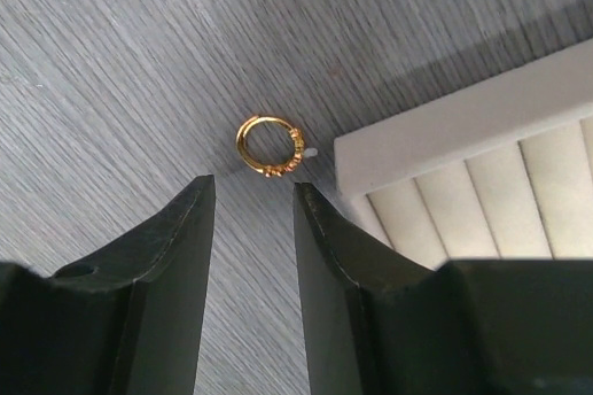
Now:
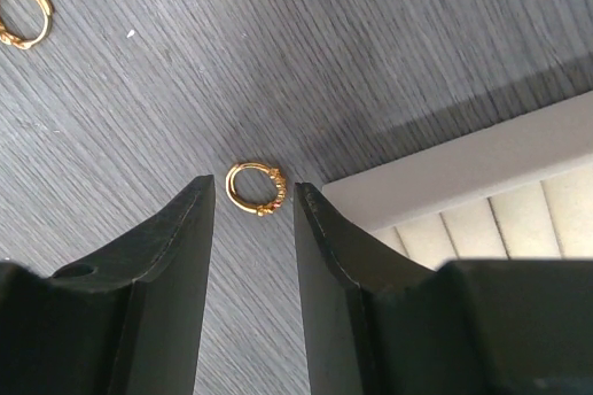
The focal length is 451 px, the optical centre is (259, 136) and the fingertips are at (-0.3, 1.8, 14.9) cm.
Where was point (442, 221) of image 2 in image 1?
[466, 169]
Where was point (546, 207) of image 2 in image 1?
[585, 152]
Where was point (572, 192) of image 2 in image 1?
out of view
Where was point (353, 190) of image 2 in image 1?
[368, 142]
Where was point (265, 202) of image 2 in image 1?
[274, 161]
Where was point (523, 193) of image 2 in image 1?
[559, 135]
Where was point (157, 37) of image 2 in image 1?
out of view
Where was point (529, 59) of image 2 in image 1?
out of view
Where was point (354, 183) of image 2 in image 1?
[370, 134]
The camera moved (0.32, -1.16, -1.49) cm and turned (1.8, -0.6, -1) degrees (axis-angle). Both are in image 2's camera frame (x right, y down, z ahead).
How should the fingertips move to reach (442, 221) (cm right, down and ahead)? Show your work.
Same point in image 1: (466, 169)
Lens distortion: small
Corrected for the turn = (466, 169) rotated by (-1.8, 0.6, 1) degrees = (472, 187)
Parallax in y = 187 − 221 = -34 px
Pixels from centre = 187 − 136 = 51 px
Depth = (focal length × move down − pixels from centre × move ahead) / parallax = (451 × (-1.16) − 51 × (-1.49)) / (-34) = (-523.16 − (-75.99)) / (-34) = -447.17 / (-34) = 13.2 cm
Right of the camera = (x − centre x) × depth / focal length = (442 − 259) × 13.2 / 451 = 5.4 cm
Down from the camera = (y − centre y) × depth / focal length = (221 − 136) × 13.2 / 451 = 2.5 cm
From the fingertips = (right, down, depth) − fingertips = (5.4, 2.5, 13.2) − (-0.3, 1.8, 14.9) = (5.7, 0.7, -1.7) cm
Between the fingers? no
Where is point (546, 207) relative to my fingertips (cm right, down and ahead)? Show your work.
Same point in image 1: (585, 152)
Lens distortion: small
Corrected for the turn = (585, 152) rotated by (-1.8, 0.6, 1) degrees = (592, 172)
Parallax in x = 592 − 546 = 46 px
Pixels from centre = 592 − 259 = 333 px
Depth = (focal length × move right − pixels from centre × move ahead) / parallax = (451 × 0.32 − 333 × (-1.49)) / 46 = (144.32 − (-496.17)) / 46 = 640.49 / 46 = 13.9 cm
Right of the camera ≈ 9.0 cm
Down from the camera ≈ 2.2 cm
From the fingertips = (right, down, depth) − fingertips = (9.0, 2.2, 13.9) − (-0.3, 1.8, 14.9) = (9.3, 0.4, -1.0) cm
Between the fingers? no
